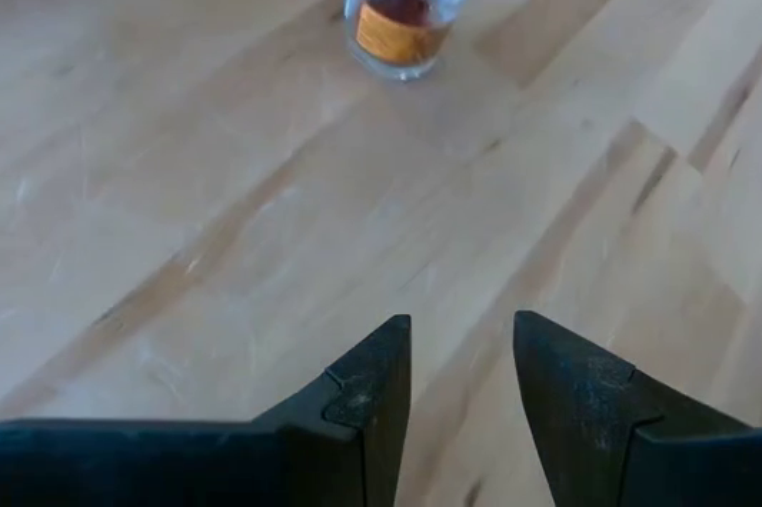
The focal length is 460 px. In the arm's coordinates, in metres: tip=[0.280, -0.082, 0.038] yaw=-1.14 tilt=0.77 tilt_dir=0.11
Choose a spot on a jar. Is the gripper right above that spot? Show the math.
Jar: at (401, 22)
Spot straight below the gripper: (405, 361)
Offset right in the image ≈ -0.012 m
Offset up in the image ≈ 0.109 m
Image right, in the arm's axes = (cos(yaw), sin(yaw)) = (cos(-1.14), sin(-1.14)) = (0.418, -0.909)
Image up, in the arm's axes = (-sin(yaw), cos(yaw)) = (0.909, 0.418)
Move = offset right × image right + offset up × image up = -0.012 × (0.418, -0.909) + 0.109 × (0.909, 0.418) = (0.094, 0.056) m
Target = tip + move = (0.280, -0.082) + (0.094, 0.056) = (0.374, -0.026) m
Distance to move = √(0.094² + 0.056²) = 0.109 m
Lined up (within 0.02 m)? 0.109 ≥ 0.02, so no
